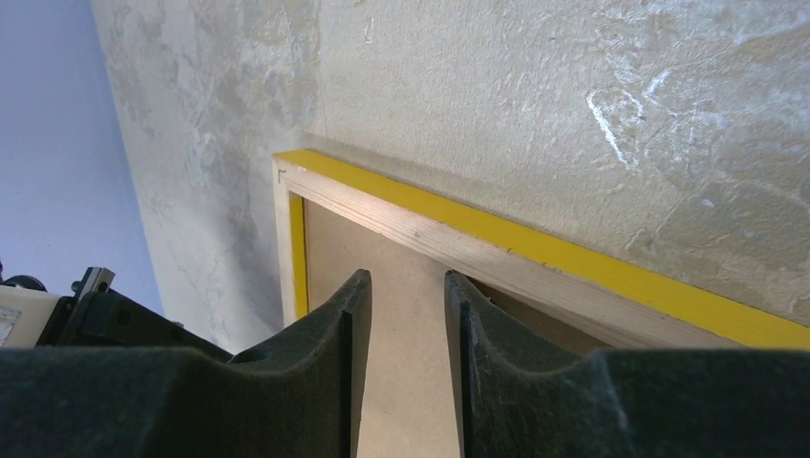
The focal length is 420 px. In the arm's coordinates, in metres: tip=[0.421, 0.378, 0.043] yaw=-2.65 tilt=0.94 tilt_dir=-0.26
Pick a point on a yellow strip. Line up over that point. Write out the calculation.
Yellow strip: pixel (713, 312)
Going straight down, the gripper lands at: (437, 266)
Gap right in the image ≈ 0.087 m
Gap up in the image ≈ 0.012 m, after correcting for the viewing angle (in raw pixels, the point is below the landing spot)
Image right, in the arm's axes = (cos(yaw), sin(yaw)) = (cos(-2.65), sin(-2.65)) = (-0.882, -0.472)
Image up, in the arm's axes = (-sin(yaw), cos(yaw)) = (0.472, -0.882)
Move = gap right × image right + gap up × image up = 0.087 × (-0.882, -0.472) + 0.012 × (0.472, -0.882) = (-0.071, -0.052) m
New position = tip + move = (0.421, 0.378) + (-0.071, -0.052) = (0.350, 0.326) m
Distance to move = √((-0.071)² + (-0.052)²) = 0.088 m
Lined up before the move (within 0.02 m)? 0.088 ≥ 0.02, so no
